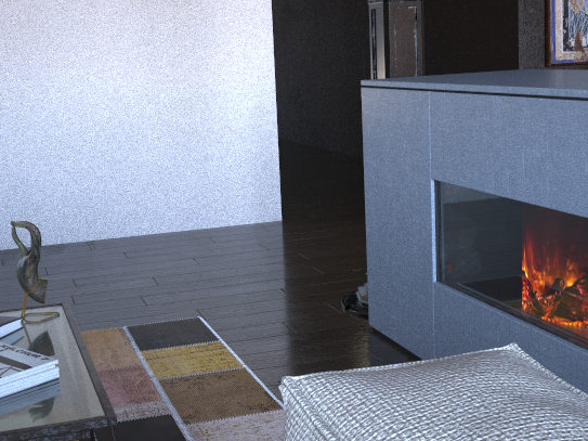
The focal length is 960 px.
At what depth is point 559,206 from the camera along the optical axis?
2.16 metres

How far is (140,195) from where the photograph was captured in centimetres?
510

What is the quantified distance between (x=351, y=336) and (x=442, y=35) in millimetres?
3821

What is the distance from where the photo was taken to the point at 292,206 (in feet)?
19.2

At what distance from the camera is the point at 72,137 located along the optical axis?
494cm

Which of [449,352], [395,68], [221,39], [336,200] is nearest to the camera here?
[449,352]

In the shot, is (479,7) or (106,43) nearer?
(106,43)

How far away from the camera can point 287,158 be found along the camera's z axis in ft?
27.3

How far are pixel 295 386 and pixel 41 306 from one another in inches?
54.2

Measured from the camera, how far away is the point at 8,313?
2.12 meters

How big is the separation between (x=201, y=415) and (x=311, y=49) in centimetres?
681

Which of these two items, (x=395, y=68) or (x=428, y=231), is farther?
(x=395, y=68)

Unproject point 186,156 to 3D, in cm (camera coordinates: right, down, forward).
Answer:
(-58, -34, 516)

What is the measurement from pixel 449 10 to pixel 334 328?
12.1 feet

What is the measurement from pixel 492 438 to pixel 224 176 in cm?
455

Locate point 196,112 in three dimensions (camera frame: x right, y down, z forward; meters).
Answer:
(-0.52, -0.58, 5.14)

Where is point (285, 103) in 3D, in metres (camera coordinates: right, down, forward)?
(-0.09, -1.21, 9.90)

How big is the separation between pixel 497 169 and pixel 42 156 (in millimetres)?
3101

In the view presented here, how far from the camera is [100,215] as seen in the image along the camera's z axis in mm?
5052

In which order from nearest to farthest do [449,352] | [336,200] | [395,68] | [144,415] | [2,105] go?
1. [144,415]
2. [449,352]
3. [395,68]
4. [2,105]
5. [336,200]

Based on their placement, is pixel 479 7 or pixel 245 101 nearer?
pixel 245 101

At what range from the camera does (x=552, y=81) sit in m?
2.41

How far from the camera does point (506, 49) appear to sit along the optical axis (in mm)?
5834
